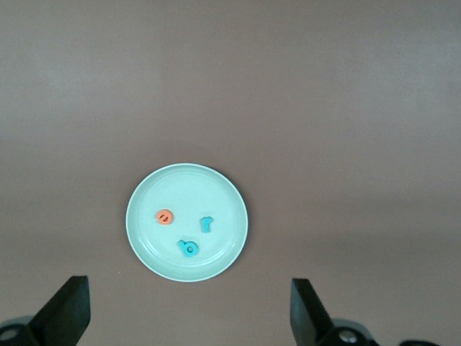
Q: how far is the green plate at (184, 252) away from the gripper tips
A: 0.423 meters
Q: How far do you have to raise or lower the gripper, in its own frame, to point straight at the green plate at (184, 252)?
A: down by 0.140 meters
